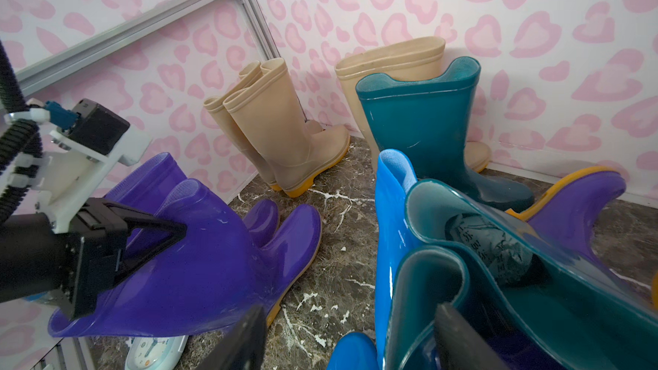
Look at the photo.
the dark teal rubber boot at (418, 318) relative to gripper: Right 1.5 inches, down 1.7 inches, forward 1.2 inches
